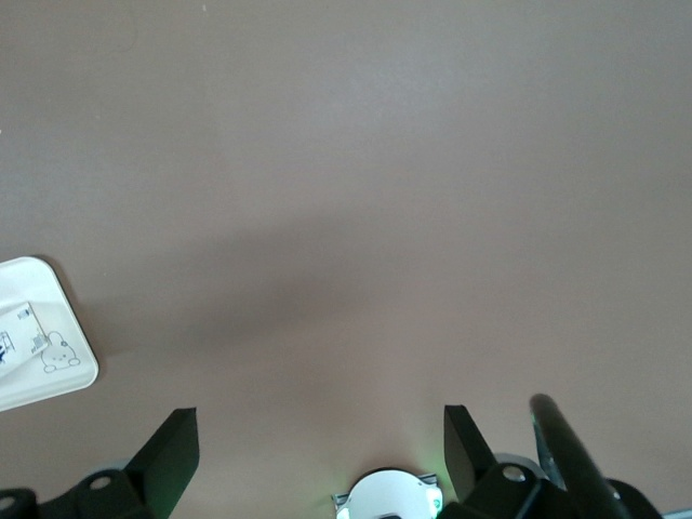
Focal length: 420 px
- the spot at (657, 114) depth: 0.578m
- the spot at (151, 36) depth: 0.538m
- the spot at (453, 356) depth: 0.667m
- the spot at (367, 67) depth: 0.555m
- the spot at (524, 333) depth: 0.660m
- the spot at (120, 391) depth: 0.669m
